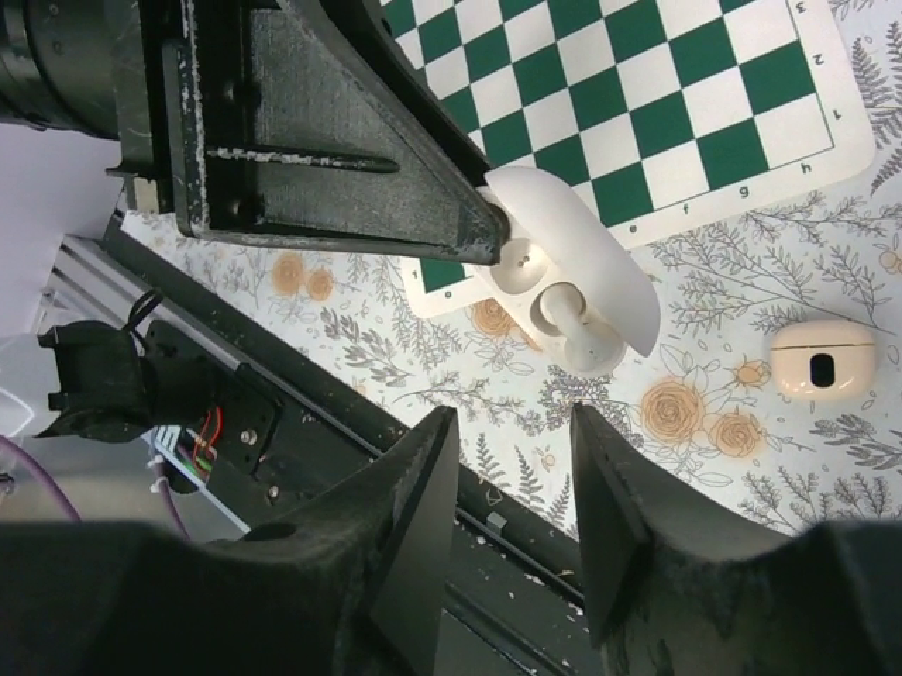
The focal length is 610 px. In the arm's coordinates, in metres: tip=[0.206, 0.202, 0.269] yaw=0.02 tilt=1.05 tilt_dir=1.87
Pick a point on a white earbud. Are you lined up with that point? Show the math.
White earbud: pixel (595, 348)
Spot straight below the gripper: (701, 413)
Offset right in the image ≈ 0.011 m (measured parallel to the ground, though from here the point appears left of the landing spot)
Offset up in the image ≈ 0.019 m
Image right, in the arm's axes = (cos(yaw), sin(yaw)) = (cos(0.02), sin(0.02)) = (1.000, 0.020)
Image up, in the arm's axes = (-sin(yaw), cos(yaw)) = (-0.020, 1.000)
Move = offset right × image right + offset up × image up = 0.011 × (1.000, 0.020) + 0.019 × (-0.020, 1.000) = (0.011, 0.019) m
Goal = tip + move = (0.206, 0.202) + (0.011, 0.019) = (0.217, 0.221) m
Length of the move = √(0.011² + 0.019²) = 0.022 m
Lined up (within 0.02 m)? 0.022 ≥ 0.02, so no
